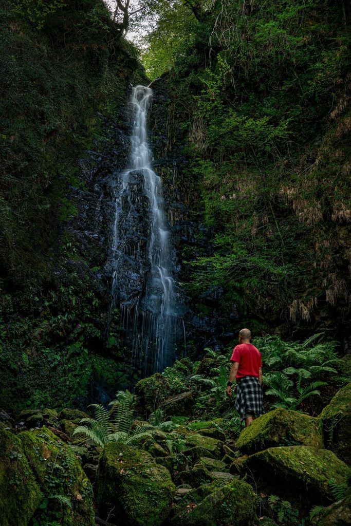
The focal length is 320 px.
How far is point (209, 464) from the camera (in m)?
3.811
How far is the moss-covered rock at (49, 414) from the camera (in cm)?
602.0
